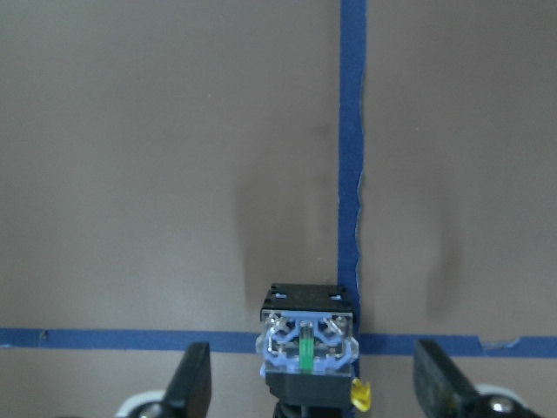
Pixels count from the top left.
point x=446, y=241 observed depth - 16.3 centimeters
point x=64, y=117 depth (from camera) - 16.8 centimeters
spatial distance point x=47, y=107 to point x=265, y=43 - 9.5 centimeters
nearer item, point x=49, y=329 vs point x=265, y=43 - Point x=265, y=43
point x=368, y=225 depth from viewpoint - 16.4 centimeters
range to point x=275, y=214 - 16.7 centimeters
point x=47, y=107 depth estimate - 16.8 centimeters
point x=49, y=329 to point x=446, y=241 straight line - 18.0 centimeters
